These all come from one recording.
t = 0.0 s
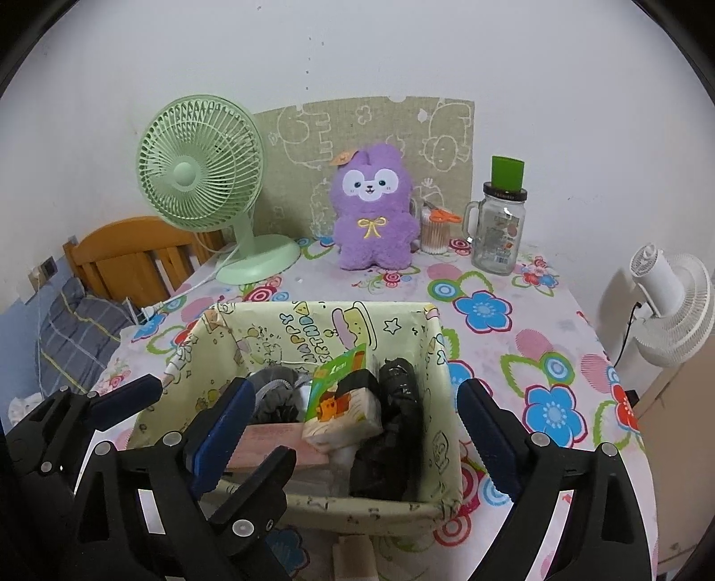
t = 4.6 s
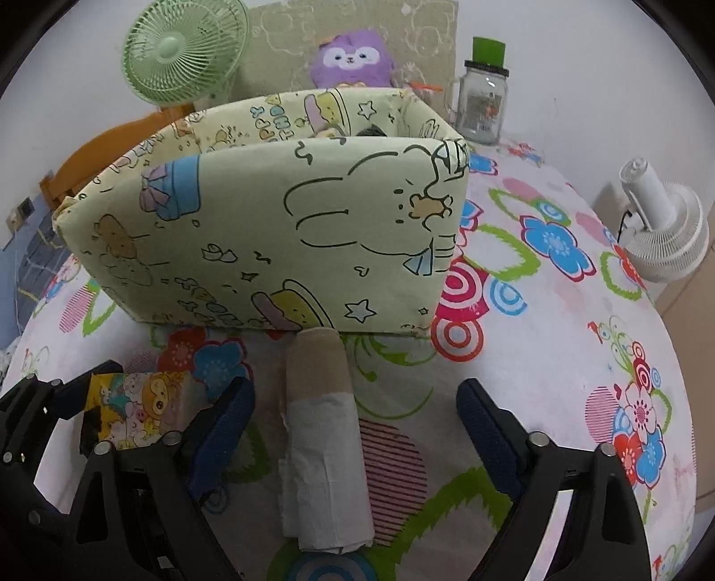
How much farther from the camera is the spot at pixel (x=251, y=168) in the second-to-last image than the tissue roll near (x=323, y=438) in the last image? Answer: 22.4cm
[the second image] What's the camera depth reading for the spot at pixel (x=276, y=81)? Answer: 39.9cm
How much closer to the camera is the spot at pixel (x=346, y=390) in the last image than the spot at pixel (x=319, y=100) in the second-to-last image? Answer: 29.0cm
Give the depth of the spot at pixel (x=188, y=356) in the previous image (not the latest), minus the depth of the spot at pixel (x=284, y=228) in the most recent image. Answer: 10.1cm
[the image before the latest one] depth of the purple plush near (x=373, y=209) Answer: 40.2cm
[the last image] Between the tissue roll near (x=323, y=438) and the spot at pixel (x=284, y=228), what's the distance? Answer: 7.6cm
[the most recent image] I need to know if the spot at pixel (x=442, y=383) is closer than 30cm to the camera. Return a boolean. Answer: True
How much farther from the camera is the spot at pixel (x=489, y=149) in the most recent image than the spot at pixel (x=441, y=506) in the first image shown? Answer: 24.2cm
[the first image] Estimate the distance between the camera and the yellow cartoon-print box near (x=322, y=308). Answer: 21.4cm
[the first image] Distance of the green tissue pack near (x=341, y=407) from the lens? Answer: 16.7cm
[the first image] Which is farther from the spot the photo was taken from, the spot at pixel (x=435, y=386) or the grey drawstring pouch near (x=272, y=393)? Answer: The grey drawstring pouch near (x=272, y=393)
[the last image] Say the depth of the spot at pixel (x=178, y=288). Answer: 10.9cm
